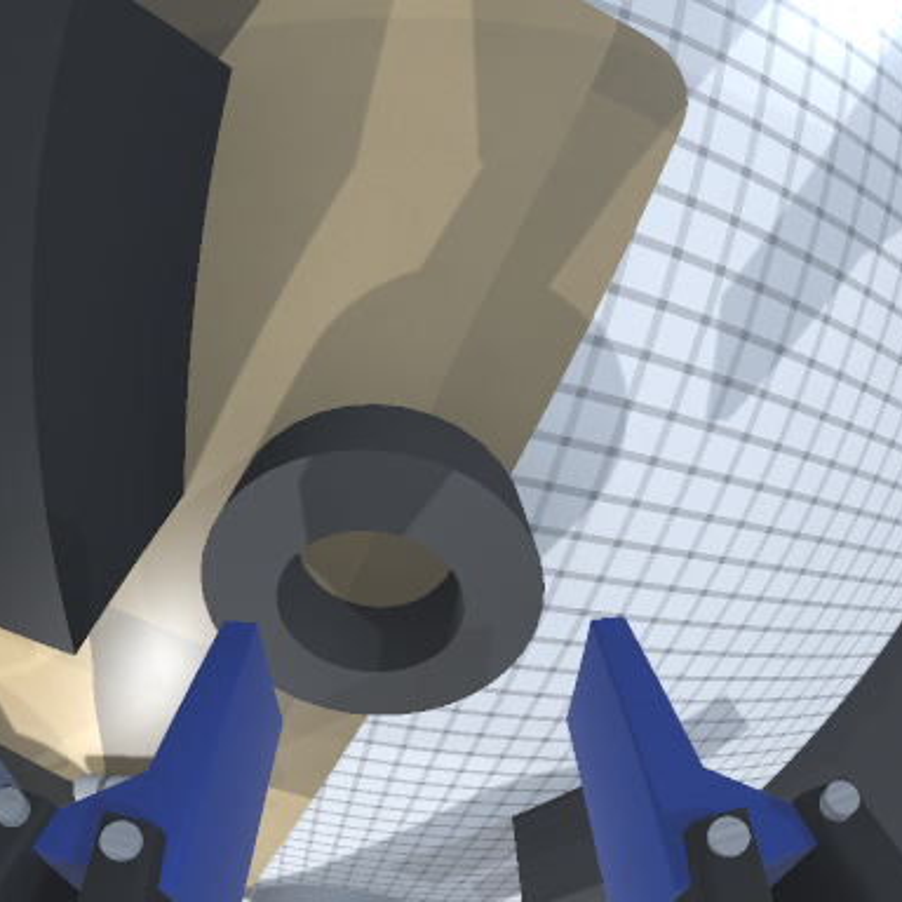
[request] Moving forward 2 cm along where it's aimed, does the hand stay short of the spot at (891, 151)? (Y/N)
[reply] Y
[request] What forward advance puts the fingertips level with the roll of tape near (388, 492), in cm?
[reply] Around 1.3 cm forward.
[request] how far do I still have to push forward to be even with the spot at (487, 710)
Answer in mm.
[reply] 34 mm forward.
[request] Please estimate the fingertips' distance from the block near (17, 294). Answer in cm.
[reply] Around 7.4 cm, I'd say.
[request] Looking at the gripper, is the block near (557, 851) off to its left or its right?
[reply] Confirmed: right.
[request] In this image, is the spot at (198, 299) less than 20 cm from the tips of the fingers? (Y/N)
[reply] Y
